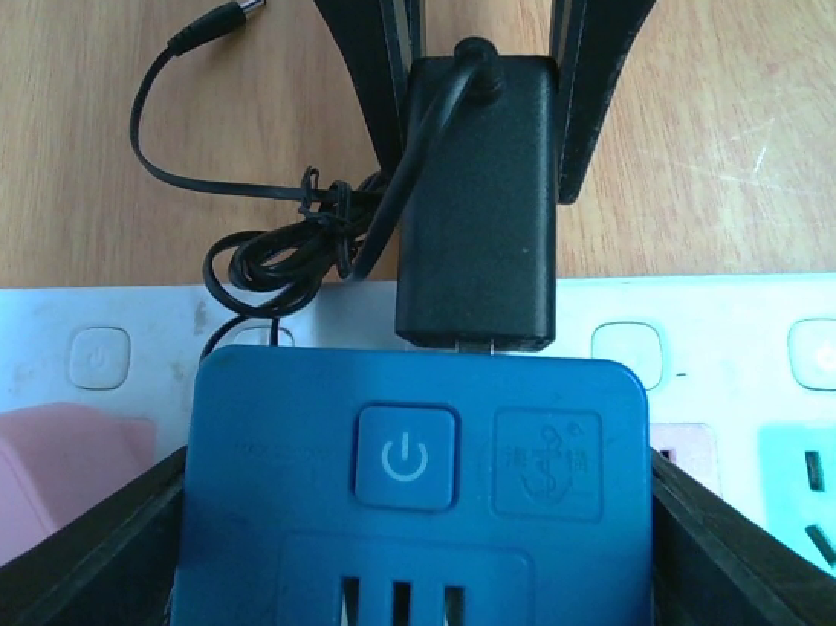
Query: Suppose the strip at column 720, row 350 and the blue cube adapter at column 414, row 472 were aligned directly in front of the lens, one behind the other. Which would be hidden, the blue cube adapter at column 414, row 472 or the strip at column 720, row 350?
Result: the strip
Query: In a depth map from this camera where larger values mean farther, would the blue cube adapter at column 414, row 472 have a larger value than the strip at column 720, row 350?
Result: no
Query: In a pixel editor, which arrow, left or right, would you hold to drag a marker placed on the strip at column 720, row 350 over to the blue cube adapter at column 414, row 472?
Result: left
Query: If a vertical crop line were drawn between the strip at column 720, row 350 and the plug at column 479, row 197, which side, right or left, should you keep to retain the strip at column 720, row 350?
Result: right
